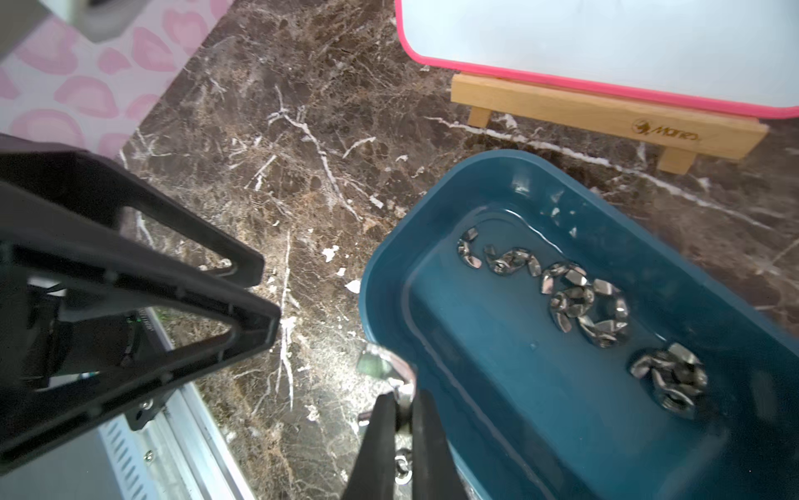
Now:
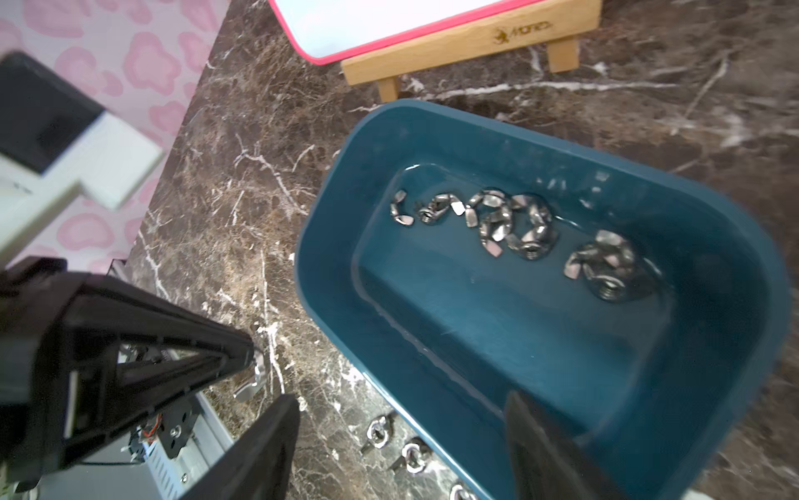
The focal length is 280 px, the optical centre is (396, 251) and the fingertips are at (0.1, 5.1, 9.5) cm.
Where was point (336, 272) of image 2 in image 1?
[391, 292]
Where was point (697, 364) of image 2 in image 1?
out of view
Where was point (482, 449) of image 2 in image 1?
out of view
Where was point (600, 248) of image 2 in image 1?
[675, 362]
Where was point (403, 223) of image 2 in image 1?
[471, 264]
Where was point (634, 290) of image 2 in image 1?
[695, 409]
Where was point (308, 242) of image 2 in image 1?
[383, 258]
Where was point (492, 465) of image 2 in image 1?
out of view
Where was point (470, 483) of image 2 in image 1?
out of view
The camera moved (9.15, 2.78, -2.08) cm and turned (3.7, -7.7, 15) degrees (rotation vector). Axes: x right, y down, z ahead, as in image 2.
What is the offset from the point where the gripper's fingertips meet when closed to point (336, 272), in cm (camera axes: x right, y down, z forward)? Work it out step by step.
Match in image 1: (391, 292)
Lens distortion: small
Without the rotation = (391, 292) rotated by (-3.7, 7.7, -15) degrees = (442, 306)
Disparity in x = 442 - 336 = 106 px
Pixels from centre = 442 - 396 = 46 px
Depth = (focal length × move right - pixels from centre × move ahead) / disparity = (280 × 9.15 - 46 × (-2.08)) / 106 = (2562 - (-95.68)) / 106 = 2657.68 / 106 = 25.1 cm
Right of the camera = (x - centre x) × depth / focal length = (336 - 396) × 25.1 / 280 = -5.4 cm
Down from the camera = (y - centre y) × depth / focal length = (272 - 251) × 25.1 / 280 = 1.9 cm
Offset = (right, down, depth) - fingertips = (-5.4, 1.9, 25.1) - (0.1, 5.1, 9.5) = (-5.5, -3.2, 15.6) cm
Between the fingers? no
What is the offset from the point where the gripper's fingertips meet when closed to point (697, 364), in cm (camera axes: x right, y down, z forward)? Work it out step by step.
Match in image 1: out of view, so can't triangulate
Estimated depth ≈ 14.1 cm
Right of the camera ≈ 15.3 cm
Down from the camera ≈ 5.4 cm
Offset = (right, down, depth) - fingertips = (15.3, 5.4, 14.1) - (0.1, 5.1, 9.5) = (15.2, 0.3, 4.6) cm
Between the fingers? no
